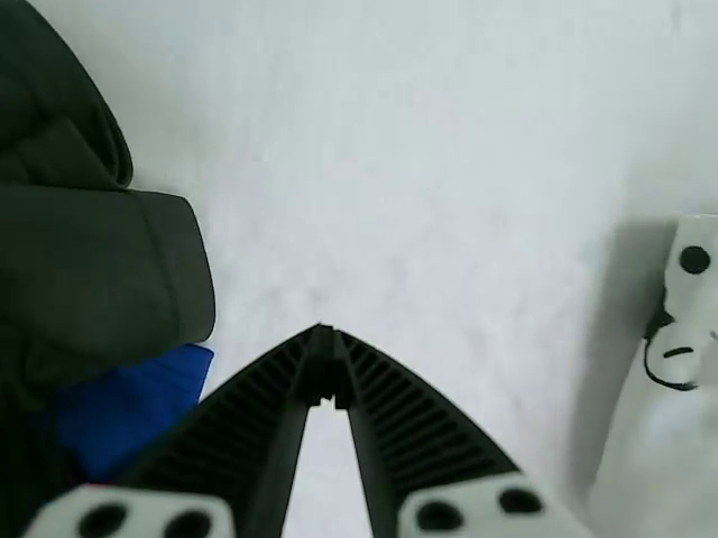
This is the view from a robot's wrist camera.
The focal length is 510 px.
Tell which is farther away: pixel (513,344) or pixel (8,183).
Answer:
pixel (513,344)
Compare the depth of pixel (364,420) and pixel (49,36); which is closer to the camera?
Answer:
pixel (364,420)
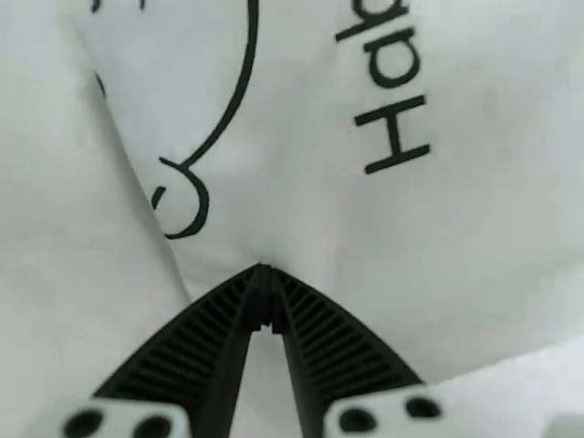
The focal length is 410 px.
Compare the depth of pixel (529,195) and pixel (509,380); which is closer to the camera?
Answer:
pixel (529,195)
